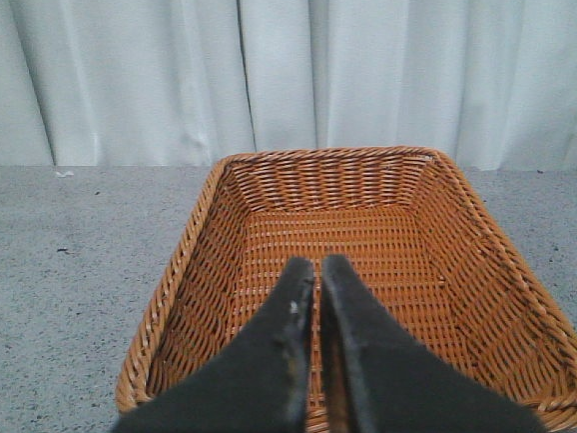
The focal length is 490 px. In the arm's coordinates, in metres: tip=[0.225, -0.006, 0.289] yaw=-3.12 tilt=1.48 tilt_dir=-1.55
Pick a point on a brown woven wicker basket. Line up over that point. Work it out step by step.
Brown woven wicker basket: pixel (494, 285)
Going straight down, the gripper lands: below the image
Error right in the image ≈ 0.130 m
Error up in the image ≈ 0.180 m
Image right, in the arm's axes = (cos(yaw), sin(yaw)) = (cos(-3.12), sin(-3.12)) = (-1.000, -0.022)
Image up, in the arm's axes = (-sin(yaw), cos(yaw)) = (0.022, -1.000)
Move = error right × image right + error up × image up = 0.130 × (-1.000, -0.022) + 0.180 × (0.022, -1.000) = (-0.126, -0.183) m
Goal = tip + move = (0.225, -0.006) + (-0.126, -0.183) = (0.099, -0.189) m
Distance to move = √((-0.126)² + (-0.183)²) = 0.222 m
Lined up to begin with (within 0.02 m)? 0.222 ≥ 0.02, so no
